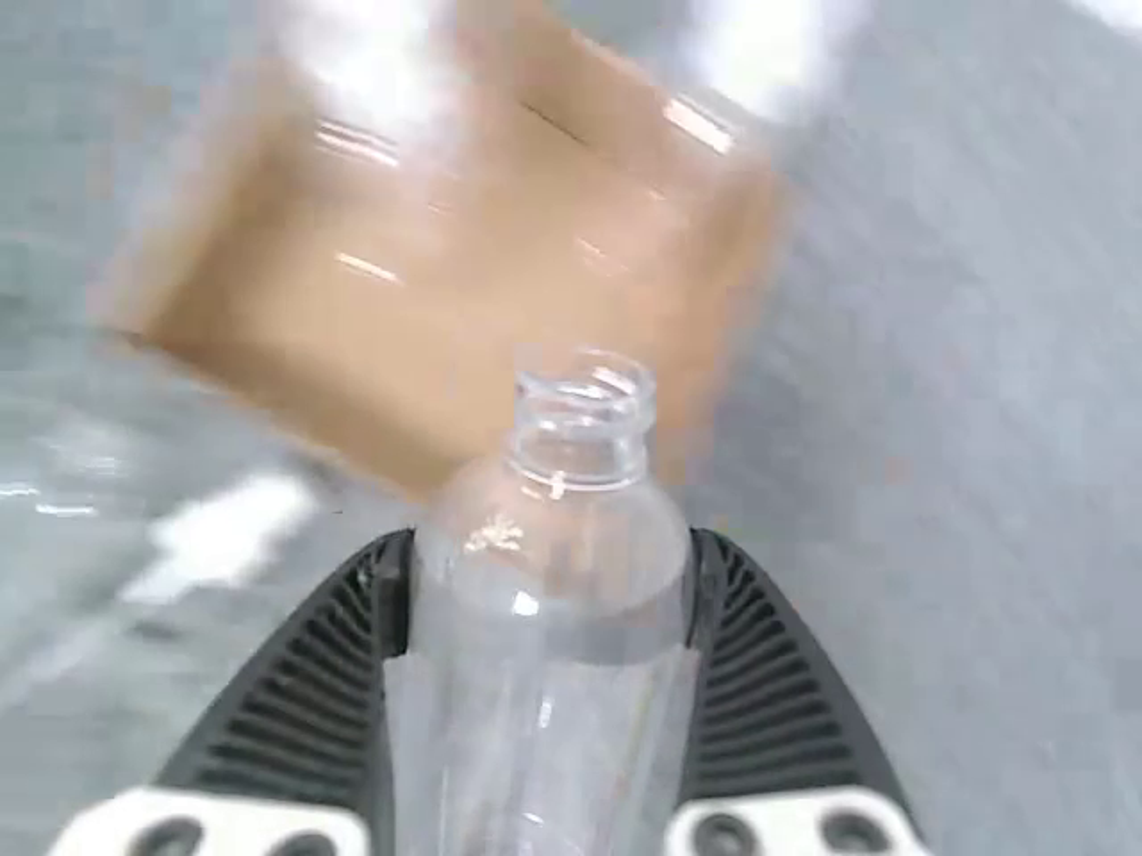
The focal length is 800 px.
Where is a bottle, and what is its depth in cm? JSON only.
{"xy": [513, 673], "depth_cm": 11.5}
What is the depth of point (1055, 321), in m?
0.36
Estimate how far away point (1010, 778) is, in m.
0.32
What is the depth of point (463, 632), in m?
0.11
